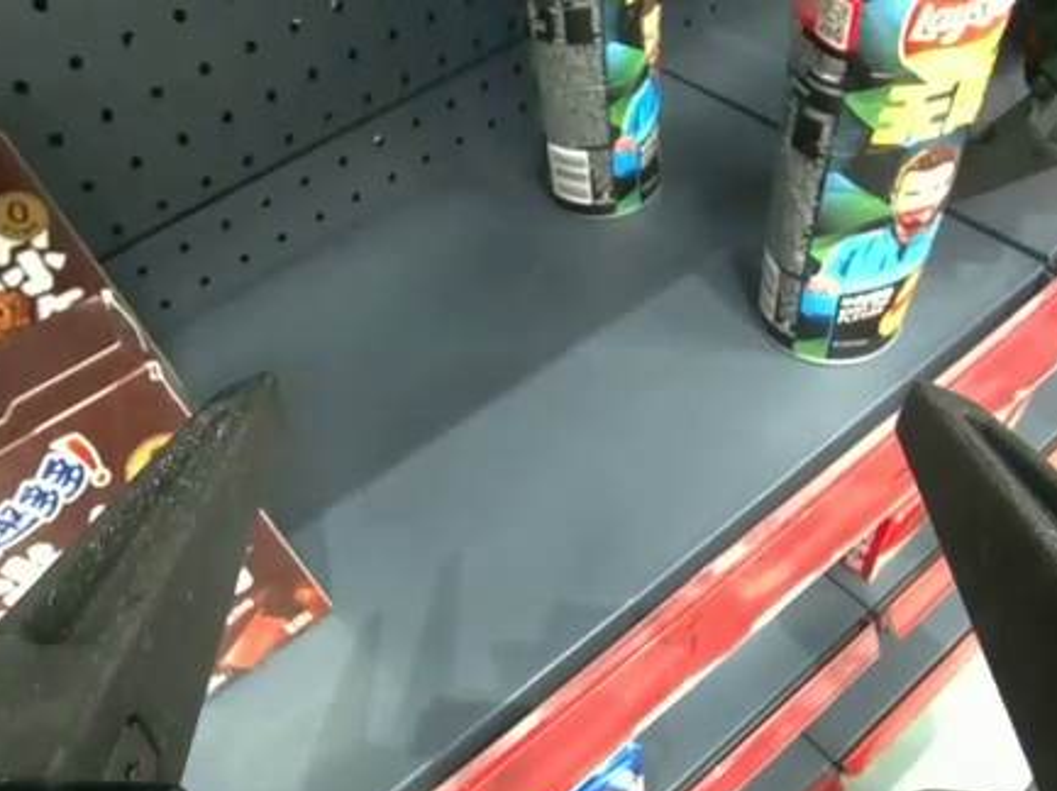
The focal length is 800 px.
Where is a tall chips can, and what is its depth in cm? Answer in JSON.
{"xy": [894, 57], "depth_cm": 25.1}
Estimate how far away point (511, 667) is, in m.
0.30
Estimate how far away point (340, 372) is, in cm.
40.2
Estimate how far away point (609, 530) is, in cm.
33.2
